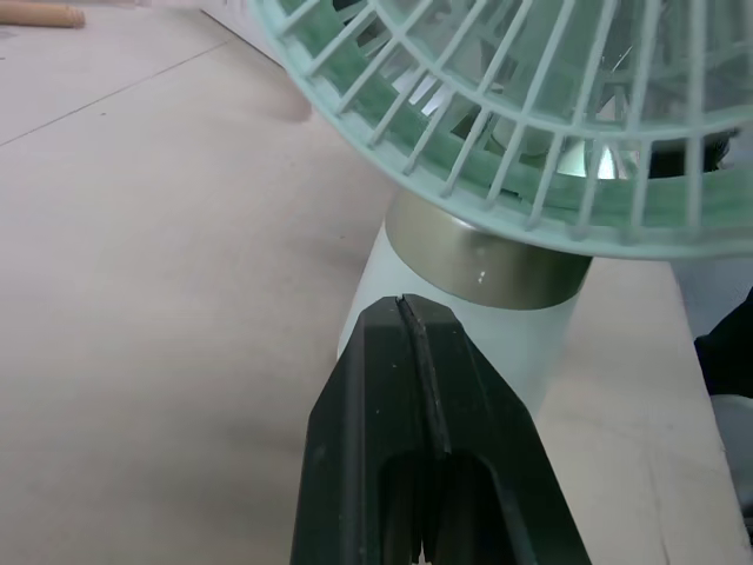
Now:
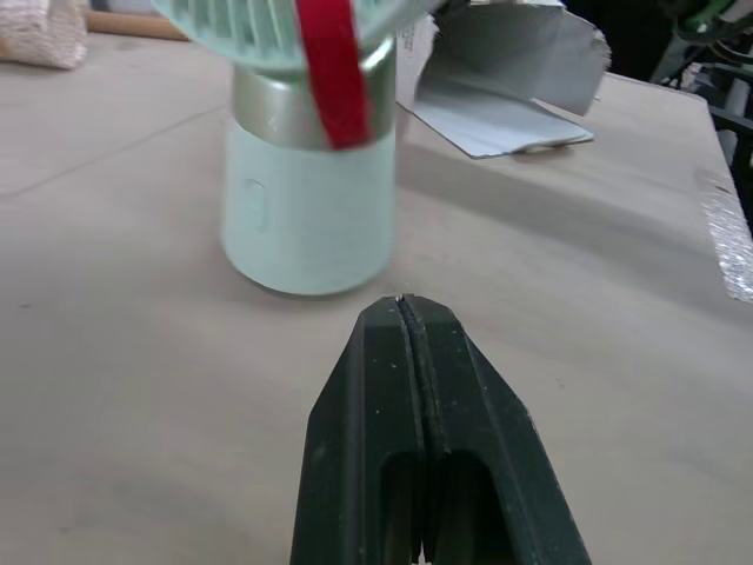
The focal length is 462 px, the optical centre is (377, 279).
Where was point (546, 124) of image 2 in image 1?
hidden
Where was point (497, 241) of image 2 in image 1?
hidden
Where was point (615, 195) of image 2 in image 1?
hidden
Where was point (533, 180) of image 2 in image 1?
hidden
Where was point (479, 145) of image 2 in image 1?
hidden
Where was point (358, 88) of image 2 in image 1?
moved
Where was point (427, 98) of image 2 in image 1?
hidden
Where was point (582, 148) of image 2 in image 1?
hidden
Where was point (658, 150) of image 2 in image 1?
hidden
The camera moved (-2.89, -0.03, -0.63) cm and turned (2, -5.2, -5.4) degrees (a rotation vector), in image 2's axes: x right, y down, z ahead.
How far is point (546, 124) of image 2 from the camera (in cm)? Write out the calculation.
In image 1: hidden, so can't triangulate
Estimated depth ≈ 41.0 cm
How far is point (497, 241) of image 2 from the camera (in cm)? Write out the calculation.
In image 1: hidden, so can't triangulate
Estimated depth ≈ 25.9 cm
